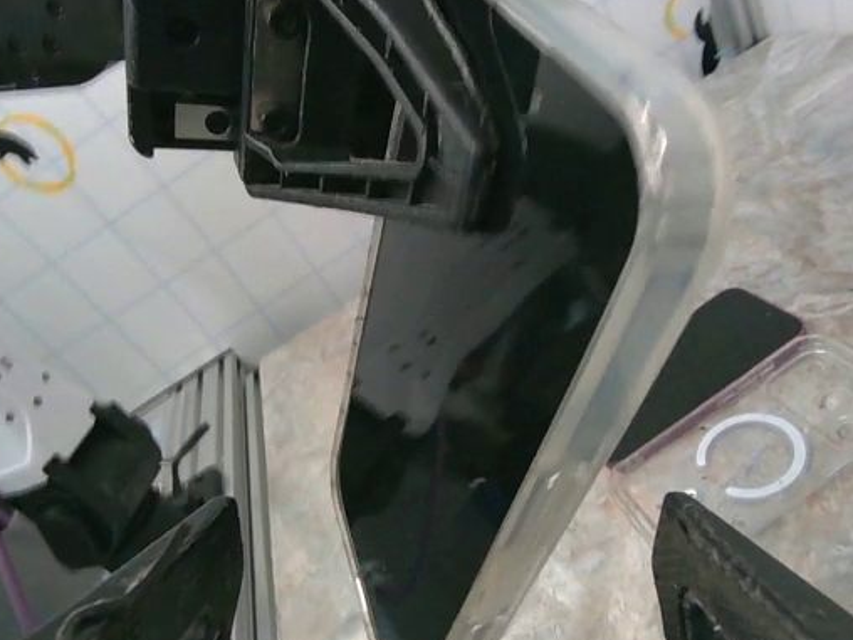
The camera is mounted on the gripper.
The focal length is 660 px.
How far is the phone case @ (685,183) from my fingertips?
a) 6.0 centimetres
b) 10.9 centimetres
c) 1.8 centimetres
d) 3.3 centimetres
a) 6.0 centimetres
